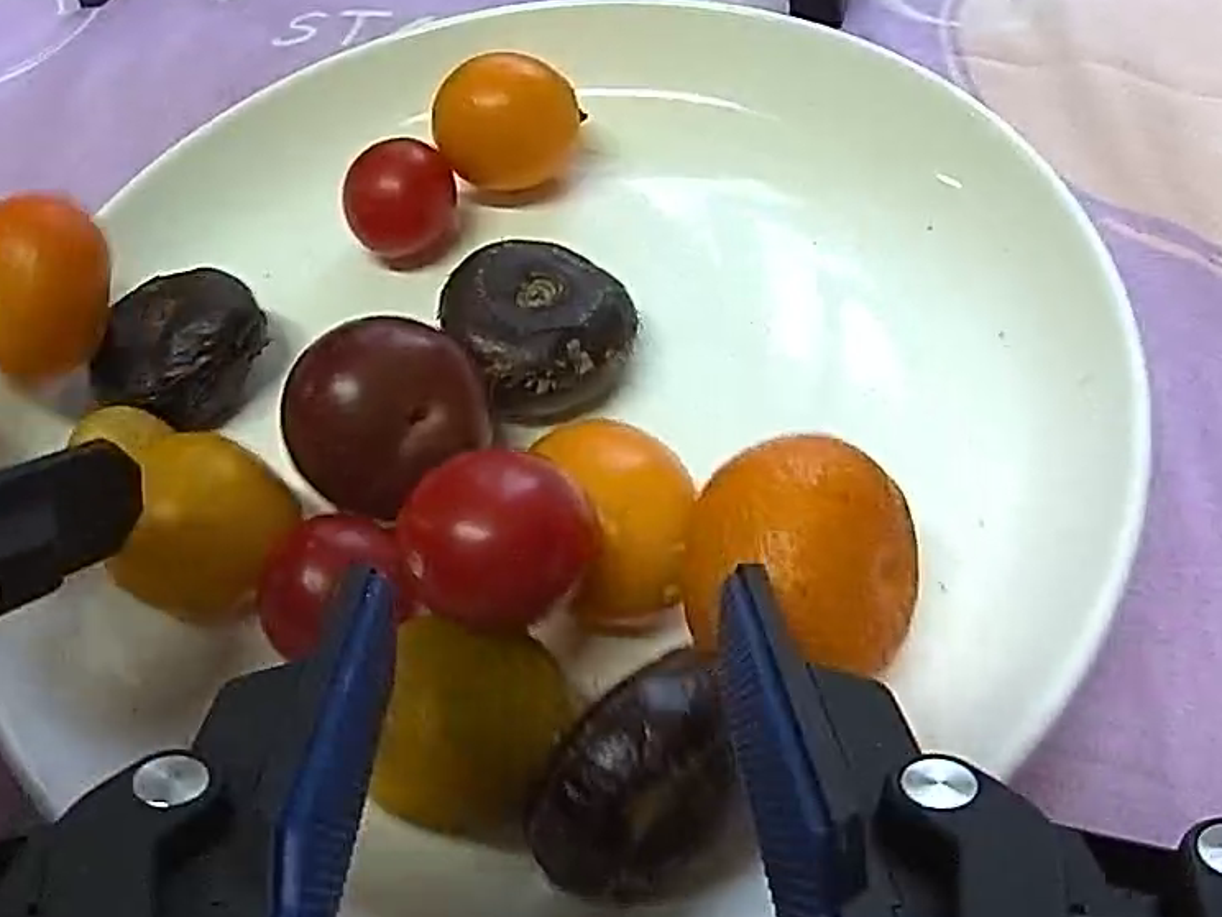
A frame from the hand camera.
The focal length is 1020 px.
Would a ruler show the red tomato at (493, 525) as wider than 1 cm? yes
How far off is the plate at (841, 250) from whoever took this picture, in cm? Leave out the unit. 23.8
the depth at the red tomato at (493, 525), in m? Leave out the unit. 0.141
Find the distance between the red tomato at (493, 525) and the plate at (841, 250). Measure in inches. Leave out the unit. 5.2
